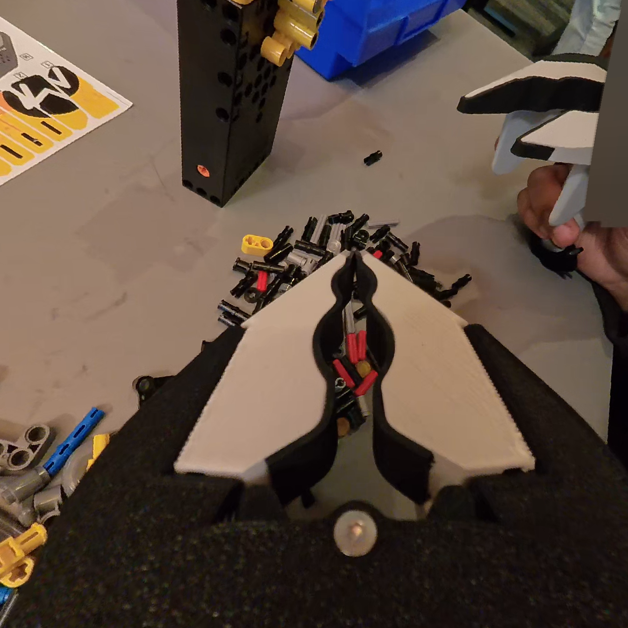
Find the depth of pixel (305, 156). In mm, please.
About 243 mm
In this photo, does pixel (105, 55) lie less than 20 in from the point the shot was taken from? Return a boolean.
True
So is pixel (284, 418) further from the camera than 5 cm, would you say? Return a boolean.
True
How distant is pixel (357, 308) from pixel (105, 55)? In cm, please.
About 21.2 cm
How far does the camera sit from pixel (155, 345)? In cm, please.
About 17.6 cm
